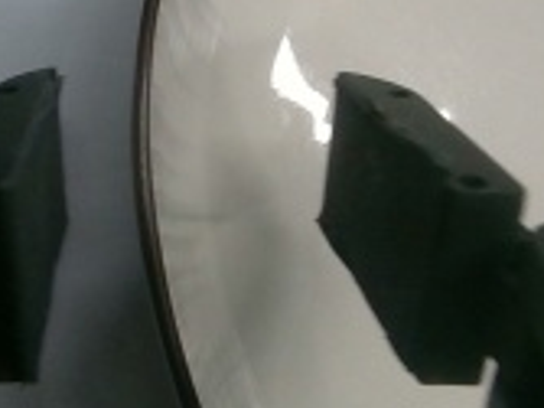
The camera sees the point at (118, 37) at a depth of 12.0 centimetres.
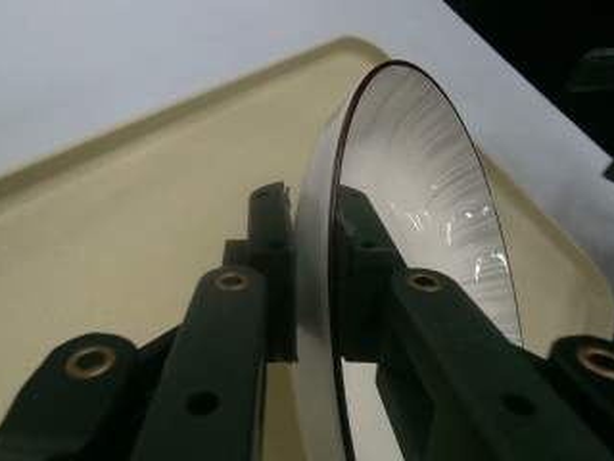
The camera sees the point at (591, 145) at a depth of 45.9 centimetres.
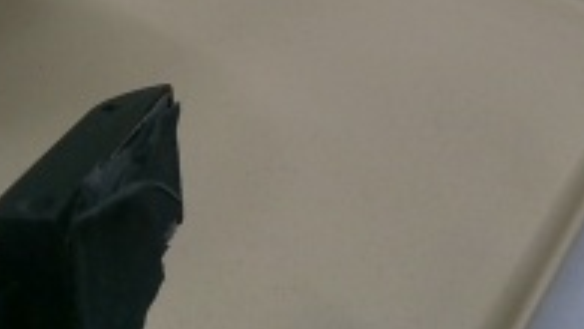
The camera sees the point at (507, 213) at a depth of 18.4 centimetres.
